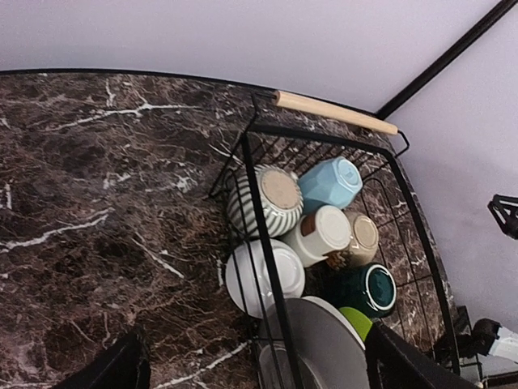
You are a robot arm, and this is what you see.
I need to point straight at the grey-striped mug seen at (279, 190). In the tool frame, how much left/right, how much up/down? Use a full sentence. To line the gripper up with the grey-striped mug seen at (279, 190) in its own frame, it should move 0.031m right and 0.052m down.
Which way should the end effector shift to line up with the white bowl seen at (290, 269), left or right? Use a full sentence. For alignment with the white bowl seen at (290, 269), the direction of travel is right.
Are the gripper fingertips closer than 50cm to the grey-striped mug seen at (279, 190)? yes
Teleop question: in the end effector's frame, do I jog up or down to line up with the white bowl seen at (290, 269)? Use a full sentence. To aim directly at the white bowl seen at (290, 269), the end effector must shift, in its own frame, down.
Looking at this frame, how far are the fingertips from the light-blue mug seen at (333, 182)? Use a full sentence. Right now, the light-blue mug seen at (333, 182) is 0.316m from the gripper tips.
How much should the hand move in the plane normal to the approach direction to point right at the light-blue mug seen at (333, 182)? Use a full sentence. To center the light-blue mug seen at (333, 182) on the tool axis, the gripper moves 0.110m right and 0.051m down.
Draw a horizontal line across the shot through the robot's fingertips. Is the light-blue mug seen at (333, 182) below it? No.
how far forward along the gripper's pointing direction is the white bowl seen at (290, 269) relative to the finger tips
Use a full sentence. In the gripper's forward direction, the gap from the tips to the white bowl seen at (290, 269) measures 0.210m.
